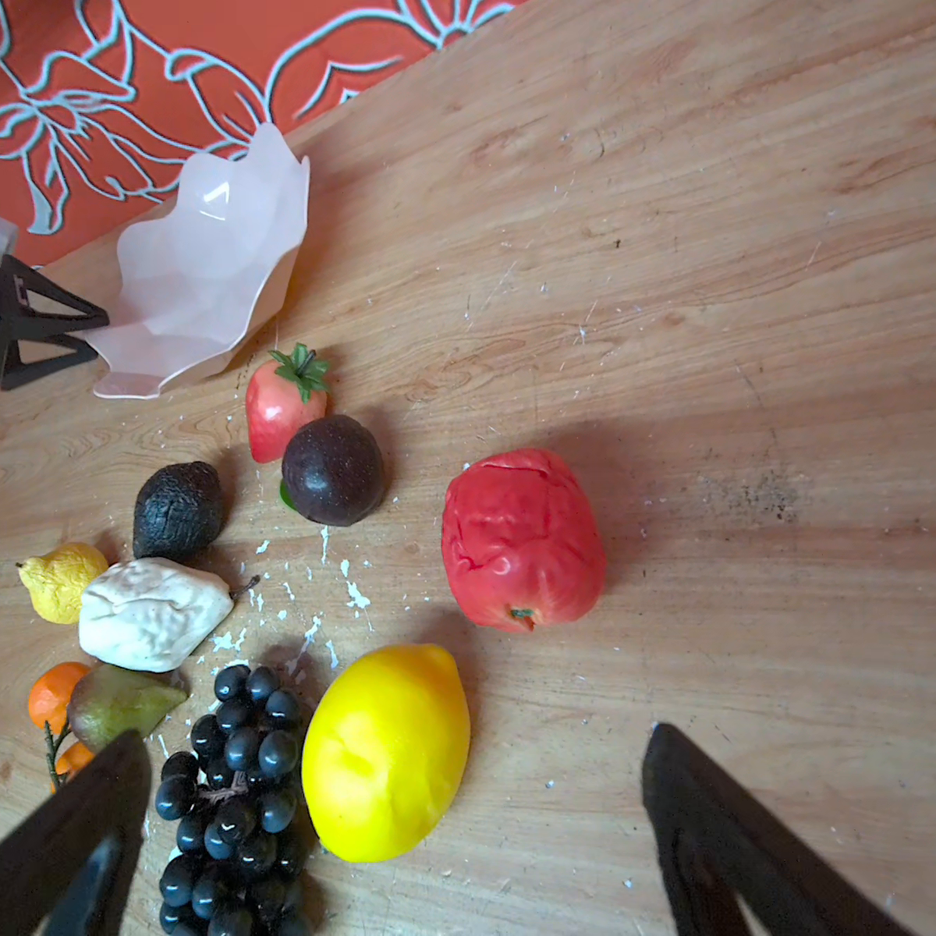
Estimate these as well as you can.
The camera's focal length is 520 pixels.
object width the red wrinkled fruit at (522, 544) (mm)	65
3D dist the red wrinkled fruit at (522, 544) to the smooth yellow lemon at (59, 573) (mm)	368
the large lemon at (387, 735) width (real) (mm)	70
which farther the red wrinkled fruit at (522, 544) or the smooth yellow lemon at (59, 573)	smooth yellow lemon
